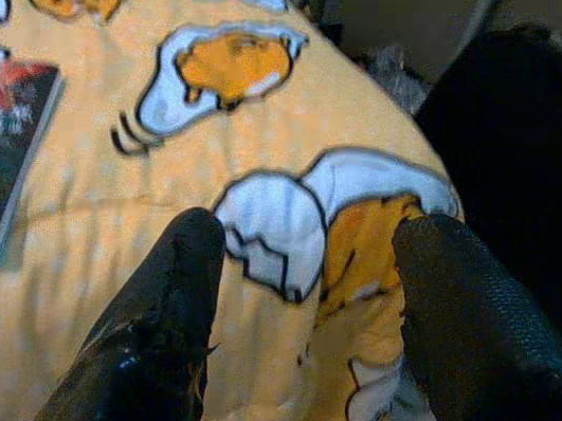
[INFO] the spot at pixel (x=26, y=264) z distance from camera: 11.4 inches.
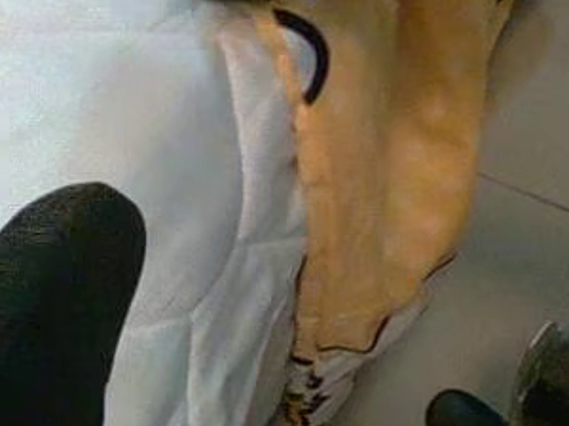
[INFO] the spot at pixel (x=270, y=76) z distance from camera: 12.0 inches.
